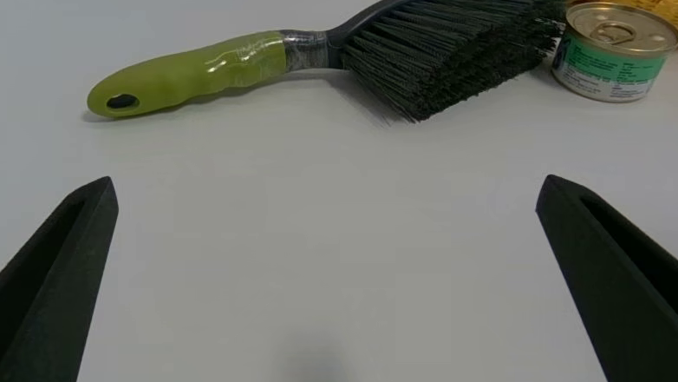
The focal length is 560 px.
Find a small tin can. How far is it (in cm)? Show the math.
Pixel: (617, 43)
Edges: (562, 38), (661, 66)
Span in the image = sqrt((661 - 562)**2 + (66 - 38)**2) = 103 px
True span ~ 5.8 cm
Depth = focal length * true span / span in the image = 560 * 5.8 / 103 = 31.5 cm
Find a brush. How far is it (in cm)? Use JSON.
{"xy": [455, 35], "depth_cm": 30.4}
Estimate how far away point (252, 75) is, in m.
0.328
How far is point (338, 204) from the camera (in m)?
0.267
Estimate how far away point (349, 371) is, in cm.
20.1
